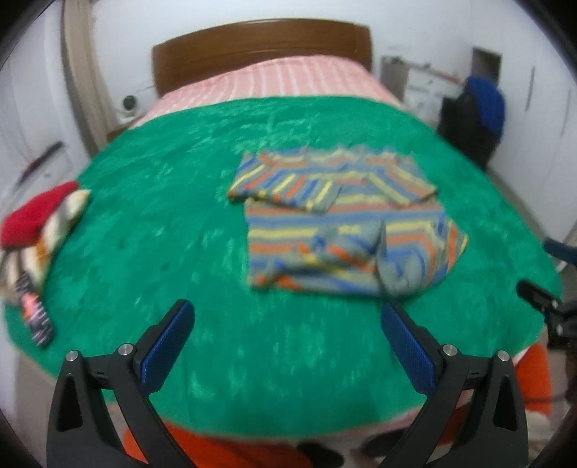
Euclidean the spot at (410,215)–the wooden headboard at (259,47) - 158.8 cm
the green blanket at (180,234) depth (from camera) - 33.5 cm
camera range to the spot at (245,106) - 81.9 cm
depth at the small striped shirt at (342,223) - 32.6 cm
